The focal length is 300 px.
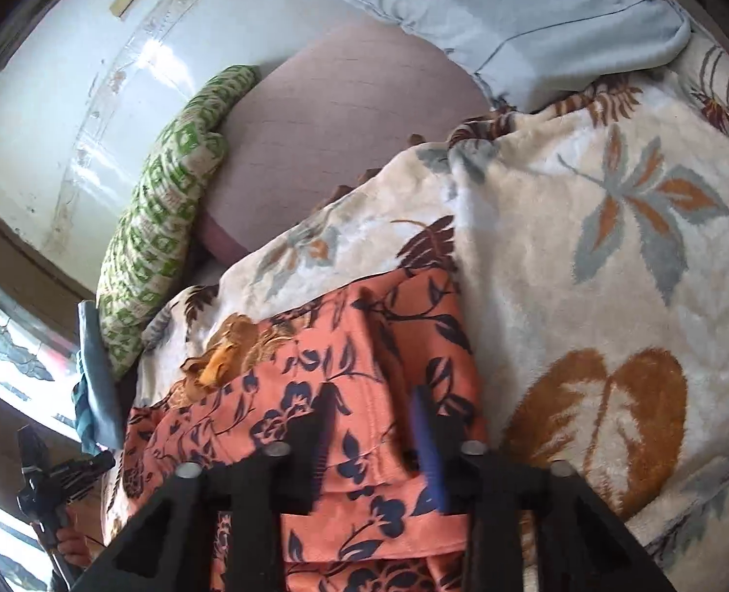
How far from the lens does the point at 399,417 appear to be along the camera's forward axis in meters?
0.150

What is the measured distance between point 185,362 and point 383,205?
1.044 feet

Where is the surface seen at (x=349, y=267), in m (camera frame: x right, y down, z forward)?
(-0.014, -0.028, 0.295)

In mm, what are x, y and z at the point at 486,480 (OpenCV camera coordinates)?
(31, 47, 62)

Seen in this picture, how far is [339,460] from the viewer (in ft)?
0.519

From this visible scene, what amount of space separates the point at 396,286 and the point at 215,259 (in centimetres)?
49.4

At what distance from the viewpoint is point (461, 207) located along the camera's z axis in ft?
0.731

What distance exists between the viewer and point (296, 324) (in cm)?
27.3

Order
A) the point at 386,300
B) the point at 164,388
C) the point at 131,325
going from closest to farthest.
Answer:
1. the point at 386,300
2. the point at 164,388
3. the point at 131,325

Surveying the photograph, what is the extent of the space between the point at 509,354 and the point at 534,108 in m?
0.249

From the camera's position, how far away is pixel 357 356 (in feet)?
0.603

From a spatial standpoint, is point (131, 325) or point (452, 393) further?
point (131, 325)

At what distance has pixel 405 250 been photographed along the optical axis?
0.262 m

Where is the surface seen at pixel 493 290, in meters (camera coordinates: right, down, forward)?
(0.086, -0.004, 0.190)

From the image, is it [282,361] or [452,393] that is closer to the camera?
[452,393]

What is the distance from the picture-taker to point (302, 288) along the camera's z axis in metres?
0.326

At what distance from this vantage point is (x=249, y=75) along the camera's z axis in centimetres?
48.3

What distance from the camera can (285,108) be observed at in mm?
367

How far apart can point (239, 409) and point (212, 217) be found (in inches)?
14.27

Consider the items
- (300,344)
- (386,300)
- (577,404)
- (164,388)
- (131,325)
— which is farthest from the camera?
(131,325)

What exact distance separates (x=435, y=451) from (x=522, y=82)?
0.287 m

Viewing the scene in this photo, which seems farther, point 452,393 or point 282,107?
point 282,107

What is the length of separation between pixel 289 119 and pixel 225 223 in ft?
0.673
